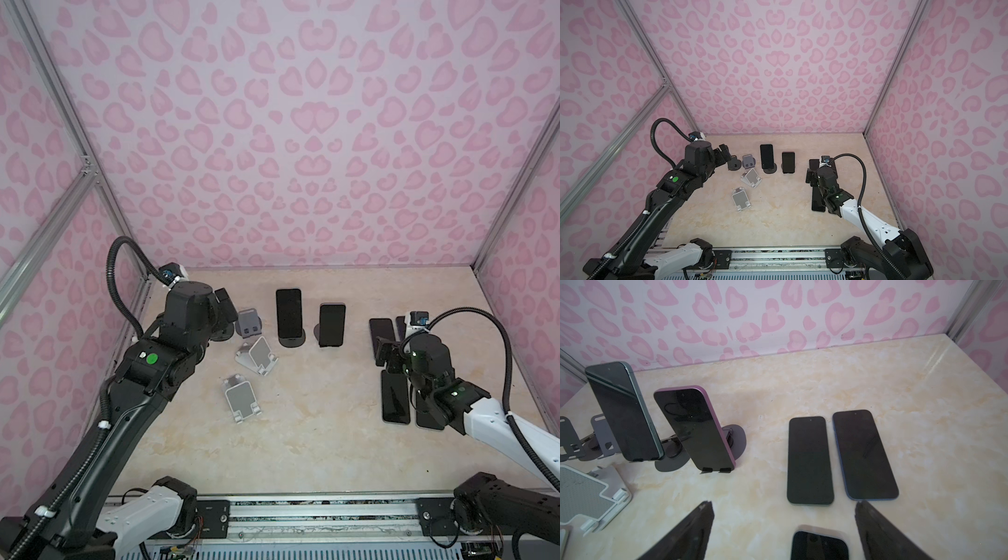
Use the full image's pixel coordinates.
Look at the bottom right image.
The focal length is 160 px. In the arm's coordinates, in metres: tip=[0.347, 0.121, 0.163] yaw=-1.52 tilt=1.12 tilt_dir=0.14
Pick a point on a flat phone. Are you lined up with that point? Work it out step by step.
Flat phone: at (819, 545)
Going straight down, the gripper lands at: (800, 530)
Gap right in the picture ≈ 0.023 m
Gap up in the picture ≈ -0.016 m
Picture right, in the arm's axes = (cos(yaw), sin(yaw)) = (cos(-1.52), sin(-1.52)) = (0.051, -0.999)
Picture up, in the arm's axes = (-sin(yaw), cos(yaw)) = (0.999, 0.051)
Move = gap right × picture right + gap up × picture up = 0.023 × (0.051, -0.999) + (-0.016) × (0.999, 0.051) = (-0.015, -0.024) m
Target = tip + move = (0.347, 0.121) + (-0.015, -0.024) = (0.332, 0.097) m
Distance to move = √((-0.015)² + (-0.024)²) = 0.028 m
Lined up (within 0.02 m)? 0.028 ≥ 0.02, so no
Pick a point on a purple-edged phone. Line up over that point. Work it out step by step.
Purple-edged phone: at (696, 427)
Going straight down, the gripper lands at: (800, 530)
Gap right in the picture ≈ -0.133 m
Gap up in the picture ≈ 0.111 m
Picture right, in the arm's axes = (cos(yaw), sin(yaw)) = (cos(-1.52), sin(-1.52)) = (0.051, -0.999)
Picture up, in the arm's axes = (-sin(yaw), cos(yaw)) = (0.999, 0.051)
Move = gap right × picture right + gap up × picture up = -0.133 × (0.051, -0.999) + 0.111 × (0.999, 0.051) = (0.104, 0.139) m
Target = tip + move = (0.347, 0.121) + (0.104, 0.139) = (0.451, 0.260) m
Distance to move = √(0.104² + 0.139²) = 0.174 m
Already lined up (within 0.02 m)? 0.174 ≥ 0.02, so no
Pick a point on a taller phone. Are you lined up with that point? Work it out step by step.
Taller phone: at (623, 413)
Going straight down, the gripper lands at: (800, 530)
Gap right in the picture ≈ -0.252 m
Gap up in the picture ≈ 0.137 m
Picture right, in the arm's axes = (cos(yaw), sin(yaw)) = (cos(-1.52), sin(-1.52)) = (0.051, -0.999)
Picture up, in the arm's axes = (-sin(yaw), cos(yaw)) = (0.999, 0.051)
Move = gap right × picture right + gap up × picture up = -0.252 × (0.051, -0.999) + 0.137 × (0.999, 0.051) = (0.124, 0.259) m
Target = tip + move = (0.347, 0.121) + (0.124, 0.259) = (0.471, 0.380) m
Distance to move = √(0.124² + 0.259²) = 0.287 m
Lined up (within 0.02 m)? 0.287 ≥ 0.02, so no
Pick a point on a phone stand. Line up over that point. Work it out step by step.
Phone stand: at (738, 438)
Going straight down, the gripper lands at: (800, 530)
Gap right in the picture ≈ -0.115 m
Gap up in the picture ≈ 0.149 m
Picture right, in the arm's axes = (cos(yaw), sin(yaw)) = (cos(-1.52), sin(-1.52)) = (0.051, -0.999)
Picture up, in the arm's axes = (-sin(yaw), cos(yaw)) = (0.999, 0.051)
Move = gap right × picture right + gap up × picture up = -0.115 × (0.051, -0.999) + 0.149 × (0.999, 0.051) = (0.143, 0.122) m
Target = tip + move = (0.347, 0.121) + (0.143, 0.122) = (0.490, 0.243) m
Distance to move = √(0.143² + 0.122²) = 0.188 m
Already lined up (within 0.02 m)? 0.188 ≥ 0.02, so no
